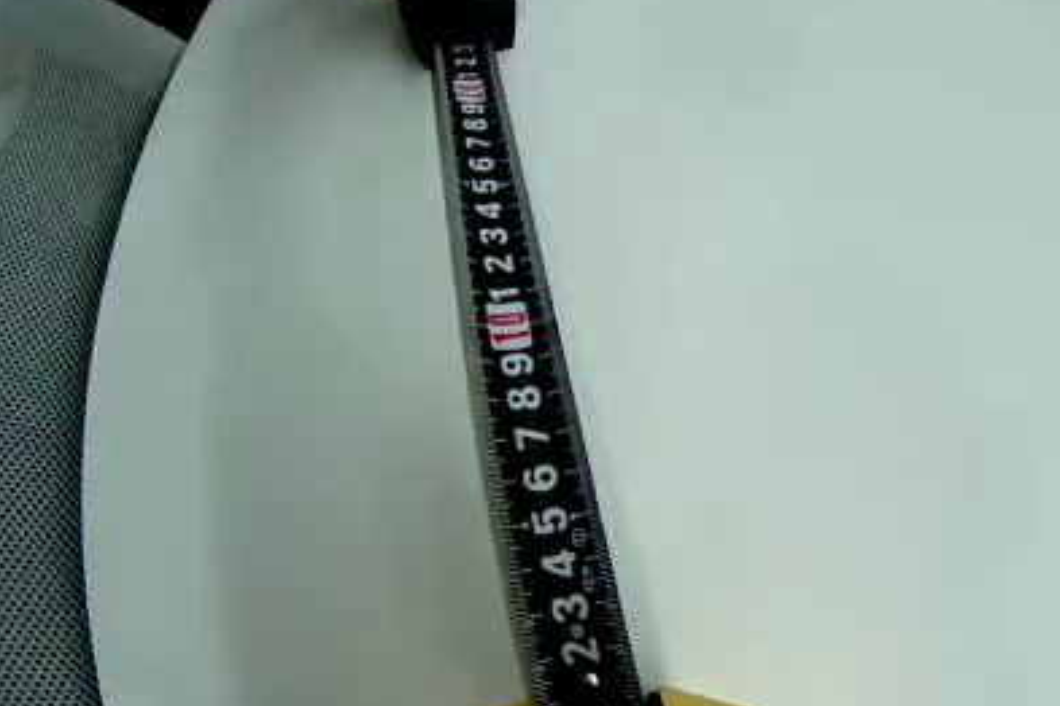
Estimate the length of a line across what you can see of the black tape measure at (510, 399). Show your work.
Actual span ≈ 2.3 cm
Opposite edges: (476, 407), (571, 385)
Apparent span = √((571 − 476)² + (407 − 385)²) = 98 px
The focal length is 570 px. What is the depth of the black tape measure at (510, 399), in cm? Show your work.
Distance from the camera = focal length × actual span / apparent span = 570 × 2.3 / 98 = 13.4 cm
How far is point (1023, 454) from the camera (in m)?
0.138
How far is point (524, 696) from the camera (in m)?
0.128
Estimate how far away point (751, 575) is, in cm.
13.4
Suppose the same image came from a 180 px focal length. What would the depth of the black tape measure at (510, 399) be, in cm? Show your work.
Distance from the camera = focal length × actual span / apparent span = 180 × 2.3 / 98 = 4.2 cm
